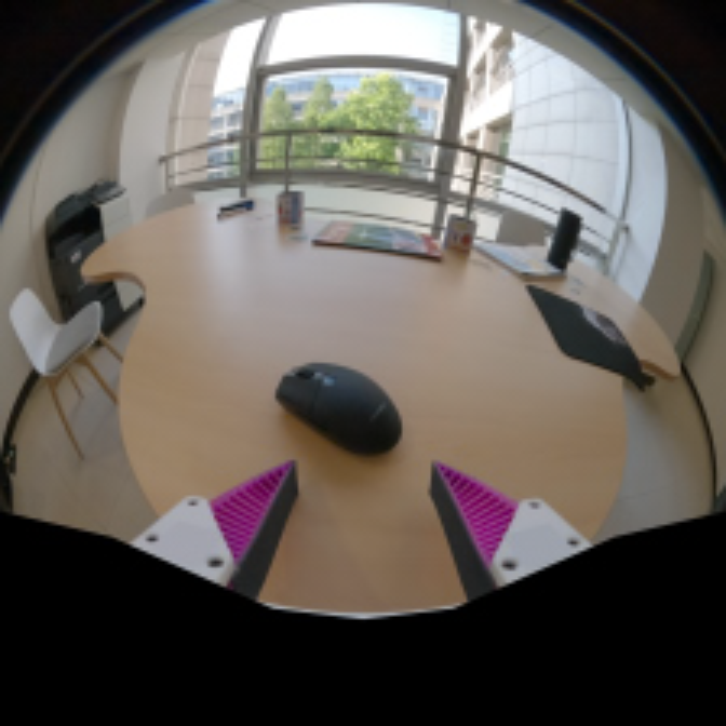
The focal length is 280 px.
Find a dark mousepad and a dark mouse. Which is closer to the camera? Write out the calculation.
Dark mousepad: pixel (585, 335), depth: about 40.7 cm
Dark mouse: pixel (351, 409), depth: about 20.5 cm
Compare the depths: 20.5 < 40.7
Closer to the camera: dark mouse
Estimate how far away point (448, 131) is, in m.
1.32
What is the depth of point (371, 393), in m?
0.21
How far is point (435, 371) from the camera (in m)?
0.29
